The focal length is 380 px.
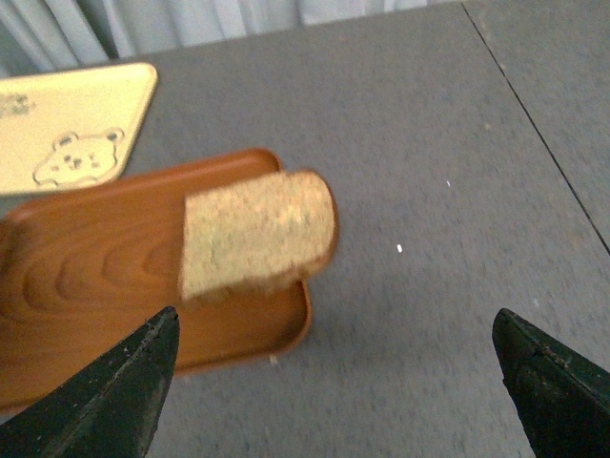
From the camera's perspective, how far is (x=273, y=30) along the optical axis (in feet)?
1.869

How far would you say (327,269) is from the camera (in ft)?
1.084

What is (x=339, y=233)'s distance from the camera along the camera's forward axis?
34.9 cm

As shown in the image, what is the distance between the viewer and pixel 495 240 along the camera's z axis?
0.324 metres

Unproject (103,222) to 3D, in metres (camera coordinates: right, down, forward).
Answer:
(-0.210, -0.011, 0.392)

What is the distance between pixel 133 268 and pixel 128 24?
0.402 m

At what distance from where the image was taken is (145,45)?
1.901 feet

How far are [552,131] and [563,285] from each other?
0.179m

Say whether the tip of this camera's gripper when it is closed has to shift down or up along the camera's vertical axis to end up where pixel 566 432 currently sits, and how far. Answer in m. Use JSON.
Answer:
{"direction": "down", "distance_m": 0.017}

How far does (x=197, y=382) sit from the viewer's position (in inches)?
11.41

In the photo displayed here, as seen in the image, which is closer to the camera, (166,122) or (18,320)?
(18,320)

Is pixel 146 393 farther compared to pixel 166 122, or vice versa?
pixel 166 122

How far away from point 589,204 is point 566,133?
93 millimetres

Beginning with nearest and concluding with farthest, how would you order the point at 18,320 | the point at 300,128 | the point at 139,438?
the point at 139,438
the point at 18,320
the point at 300,128

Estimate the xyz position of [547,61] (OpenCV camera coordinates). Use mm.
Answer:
(288, -205, 447)

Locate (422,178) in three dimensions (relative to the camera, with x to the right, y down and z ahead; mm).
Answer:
(115, -53, 371)

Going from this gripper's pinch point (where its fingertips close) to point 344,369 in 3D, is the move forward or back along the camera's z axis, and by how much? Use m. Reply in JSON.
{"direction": "forward", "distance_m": 0.181}

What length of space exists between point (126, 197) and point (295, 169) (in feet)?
0.610

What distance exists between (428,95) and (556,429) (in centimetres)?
42.3

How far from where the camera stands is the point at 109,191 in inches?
16.25

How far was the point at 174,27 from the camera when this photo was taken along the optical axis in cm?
55.7

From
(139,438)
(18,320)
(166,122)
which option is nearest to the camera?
(139,438)

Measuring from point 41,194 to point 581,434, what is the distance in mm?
508

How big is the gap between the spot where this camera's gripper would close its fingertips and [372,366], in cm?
20.0

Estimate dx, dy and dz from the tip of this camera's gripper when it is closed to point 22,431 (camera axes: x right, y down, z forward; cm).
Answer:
(-5.2, 0.9, -4.1)

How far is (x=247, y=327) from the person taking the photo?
0.309m
